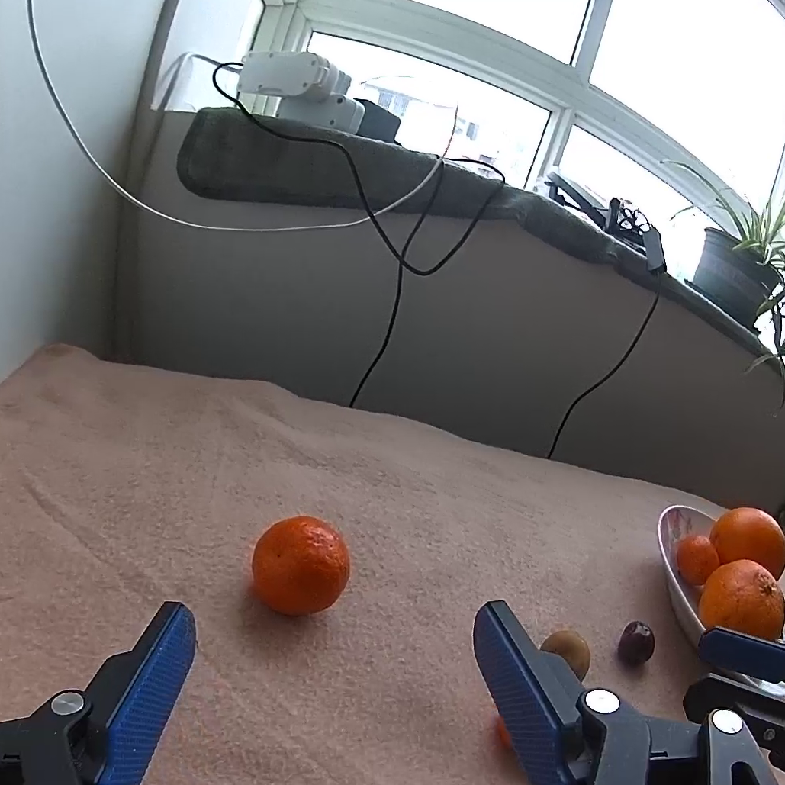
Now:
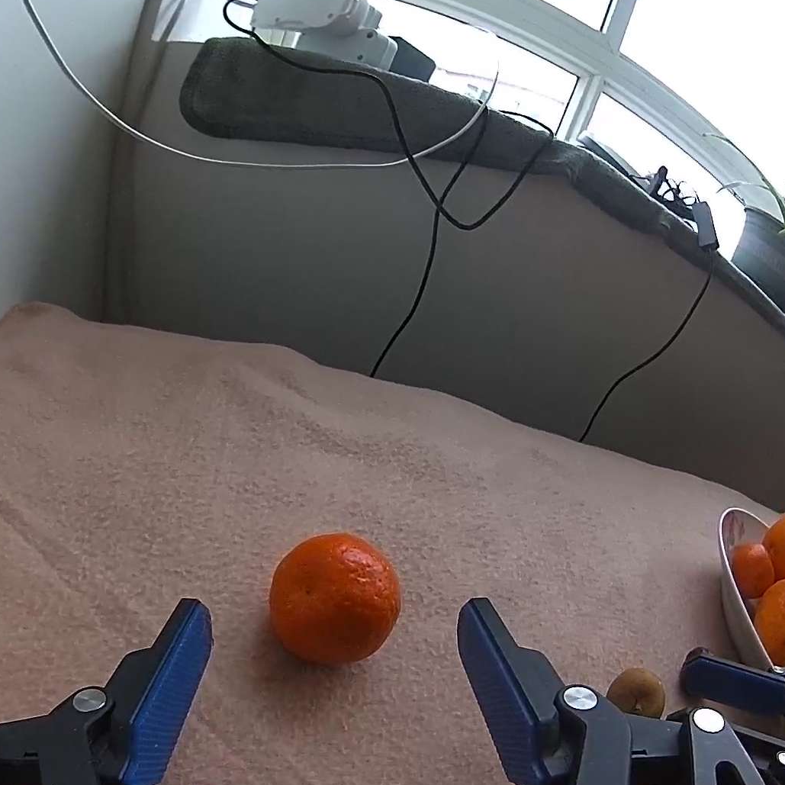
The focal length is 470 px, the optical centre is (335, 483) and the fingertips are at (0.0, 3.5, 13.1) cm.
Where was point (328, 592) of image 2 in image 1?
[292, 553]
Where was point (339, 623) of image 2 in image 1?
[300, 578]
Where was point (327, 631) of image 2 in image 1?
[292, 584]
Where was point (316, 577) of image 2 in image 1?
[284, 544]
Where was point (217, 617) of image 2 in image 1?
[214, 584]
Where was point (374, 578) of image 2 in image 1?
[326, 544]
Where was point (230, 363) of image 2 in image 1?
[224, 397]
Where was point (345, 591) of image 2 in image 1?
[305, 552]
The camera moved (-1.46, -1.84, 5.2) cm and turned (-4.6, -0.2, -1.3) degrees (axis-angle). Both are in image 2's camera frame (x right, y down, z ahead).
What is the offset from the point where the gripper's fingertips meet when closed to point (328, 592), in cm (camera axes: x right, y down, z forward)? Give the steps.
Same point in image 1: (292, 553)
Lens distortion: small
Corrected for the turn = (292, 553) rotated by (4.6, 0.2, 1.3) degrees = (293, 514)
Parallax in y = 514 - 592 = -78 px
Pixels from centre = 514 - 483 = 31 px
Depth = (focal length * move down - pixels from centre * move ahead) / parallax = (470 * (-1.84) - 31 * 5.2) / (-78) = (-864.8 - 161.2) / (-78) = -1026 / (-78) = 13.2 cm
Right of the camera = (x - centre x) * depth / focal length = (328 - 335) * 13.2 / 470 = -0.2 cm
Down from the camera = (y - centre y) * depth / focal length = (592 - 483) * 13.2 / 470 = 3.1 cm
Offset = (right, down, depth) - fingertips = (-0.2, 3.1, 13.2) - (0.0, 3.5, 13.1) = (-0.2, -0.4, 0.1) cm
Between the fingers? yes
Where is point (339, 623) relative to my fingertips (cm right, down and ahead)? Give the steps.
Same point in image 1: (300, 578)
Lens distortion: small
Corrected for the turn = (300, 578) rotated by (4.6, 0.2, 1.3) degrees = (300, 538)
Parallax in y = 538 - 623 = -85 px
Pixels from centre = 538 - 483 = 55 px
Depth = (focal length * move down - pixels from centre * move ahead) / parallax = (470 * (-1.84) - 55 * 5.2) / (-85) = (-864.8 - 286) / (-85) = -1150.8 / (-85) = 13.5 cm
Right of the camera = (x - centre x) * depth / focal length = (339 - 335) * 13.5 / 470 = 0.1 cm
Down from the camera = (y - centre y) * depth / focal length = (623 - 483) * 13.5 / 470 = 4.0 cm
Offset = (right, down, depth) - fingertips = (0.1, 4.0, 13.5) - (0.0, 3.5, 13.1) = (0.1, 0.5, 0.4) cm
Between the fingers? yes
